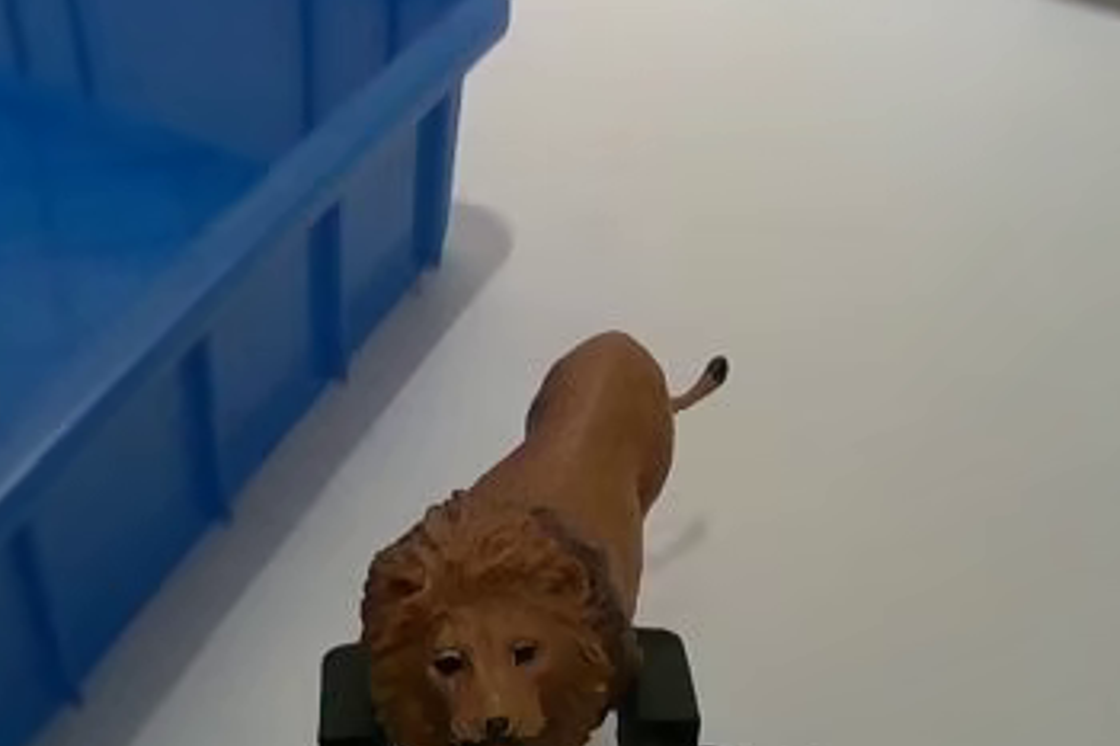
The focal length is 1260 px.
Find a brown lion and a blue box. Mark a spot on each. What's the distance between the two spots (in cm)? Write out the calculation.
Brown lion: at (497, 606), depth ~ 15.4 cm
Blue box: at (113, 120), depth ~ 35.4 cm
Difference across the image ~ 14.2 cm
Depth difference = 35.4 - 15.4 = 20.0 cm
Distance = sqrt(difference across the image**2 + depth difference**2) = sqrt(14.2**2 + 20.0**2) = 24.5 cm
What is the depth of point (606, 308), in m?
0.321
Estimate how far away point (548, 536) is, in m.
0.158
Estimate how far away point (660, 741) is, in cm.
15.6
